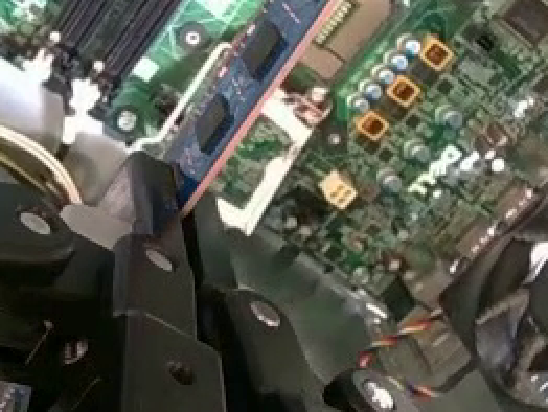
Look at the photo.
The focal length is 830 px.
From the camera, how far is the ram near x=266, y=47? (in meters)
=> 0.144
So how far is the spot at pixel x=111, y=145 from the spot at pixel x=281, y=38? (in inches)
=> 8.7
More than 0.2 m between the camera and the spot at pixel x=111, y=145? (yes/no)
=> yes
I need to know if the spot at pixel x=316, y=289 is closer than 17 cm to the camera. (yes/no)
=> no
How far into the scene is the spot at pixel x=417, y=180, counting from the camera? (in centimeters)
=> 37.6
